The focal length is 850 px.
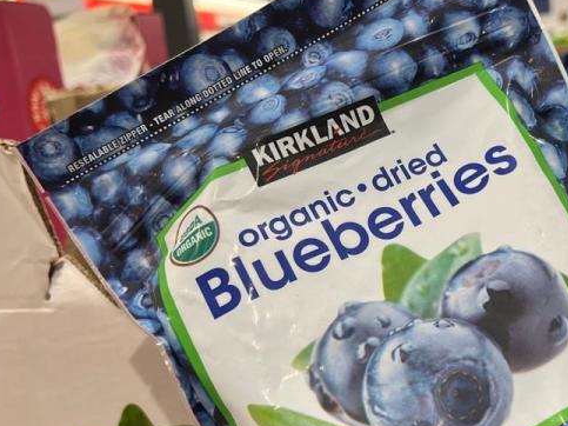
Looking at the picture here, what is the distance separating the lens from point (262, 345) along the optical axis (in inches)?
19.2

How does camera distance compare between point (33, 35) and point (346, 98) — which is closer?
point (346, 98)

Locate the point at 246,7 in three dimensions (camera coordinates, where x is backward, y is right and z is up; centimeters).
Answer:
(-1260, -52, 294)

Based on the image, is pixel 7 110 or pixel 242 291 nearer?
pixel 242 291

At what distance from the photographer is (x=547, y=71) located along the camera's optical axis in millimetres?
507

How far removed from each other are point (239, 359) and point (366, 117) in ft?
0.53

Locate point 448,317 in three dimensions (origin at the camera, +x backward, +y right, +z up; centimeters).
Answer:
(-47, 9, -6)

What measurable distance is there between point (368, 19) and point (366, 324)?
0.61ft

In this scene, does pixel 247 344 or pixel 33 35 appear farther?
pixel 33 35

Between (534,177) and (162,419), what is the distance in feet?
1.08

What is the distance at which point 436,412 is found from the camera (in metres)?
0.46

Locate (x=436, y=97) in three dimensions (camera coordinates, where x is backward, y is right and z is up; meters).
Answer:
(-0.52, 0.09, 0.07)

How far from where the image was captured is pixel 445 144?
51 cm

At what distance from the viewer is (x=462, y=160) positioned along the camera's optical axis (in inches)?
19.8

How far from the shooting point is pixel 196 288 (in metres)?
0.50

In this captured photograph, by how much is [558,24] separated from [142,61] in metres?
7.33

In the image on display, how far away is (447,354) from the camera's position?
1.53ft

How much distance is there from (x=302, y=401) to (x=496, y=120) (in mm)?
201

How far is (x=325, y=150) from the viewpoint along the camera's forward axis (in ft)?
1.69

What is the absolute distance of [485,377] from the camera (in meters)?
0.46

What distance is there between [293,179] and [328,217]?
0.10ft
